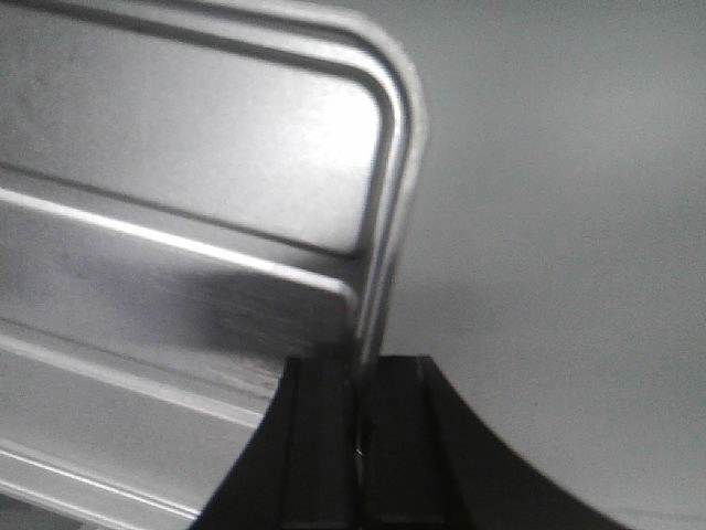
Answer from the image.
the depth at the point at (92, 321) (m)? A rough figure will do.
Approximately 0.14 meters.
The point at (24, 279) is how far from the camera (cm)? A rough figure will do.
Around 14 centimeters.
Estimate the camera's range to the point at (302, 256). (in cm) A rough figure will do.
Looks like 13 centimeters.
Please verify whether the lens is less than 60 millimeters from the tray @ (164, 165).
No.
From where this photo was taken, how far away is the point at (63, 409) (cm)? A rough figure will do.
Close to 15 centimeters.
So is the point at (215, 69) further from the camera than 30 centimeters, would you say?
No.
